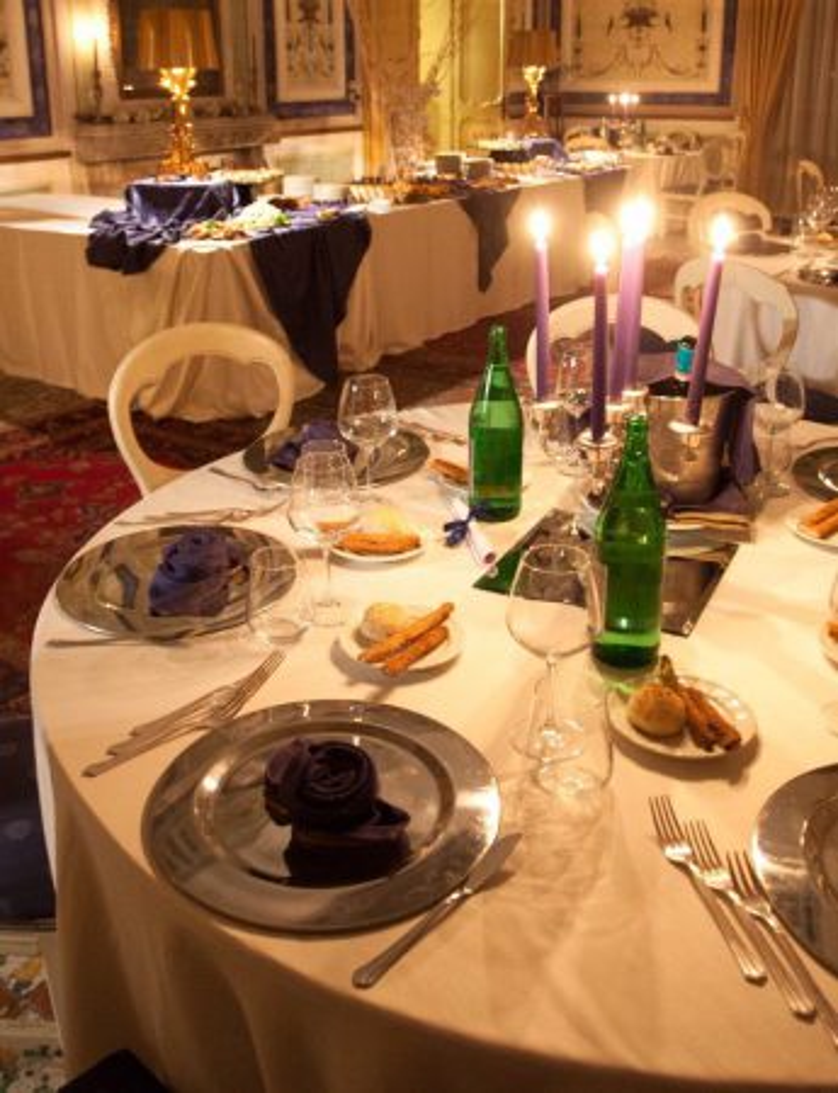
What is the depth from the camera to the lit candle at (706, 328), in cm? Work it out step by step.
Opposite edges: (724, 213), (697, 424)
Physical span across the view ≈ 27.2 cm
Span in the image = √((724 - 697)² + (424 - 213)²) = 213 px
Focal length ≈ 1120 px
Distance = focal length · physical span / span in the image = 1120 · 27.2 / 213 = 143.0 cm
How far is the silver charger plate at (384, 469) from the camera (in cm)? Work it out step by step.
Opposite edges: (242, 455), (428, 455)
Physical span across the view ≈ 30.5 cm
Span in the image = 428 - 242 = 186 px
Distance = focal length · physical span / span in the image = 1120 · 30.5 / 186 = 183.7 cm
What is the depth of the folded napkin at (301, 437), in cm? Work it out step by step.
Opposite edges: (269, 463), (336, 427)
Physical span across the view ≈ 12.2 cm
Span in the image = √((336 - 269)² + (463 - 427)²) = 76 px
Distance = focal length · physical span / span in the image = 1120 · 12.2 / 76 = 179.8 cm
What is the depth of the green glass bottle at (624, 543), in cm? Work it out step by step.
Opposite edges: (633, 414), (627, 672)
Physical span across the view ≈ 29.5 cm
Span in the image = √((633 - 627)² + (672 - 414)²) = 258 px
Distance = focal length · physical span / span in the image = 1120 · 29.5 / 258 = 128.1 cm
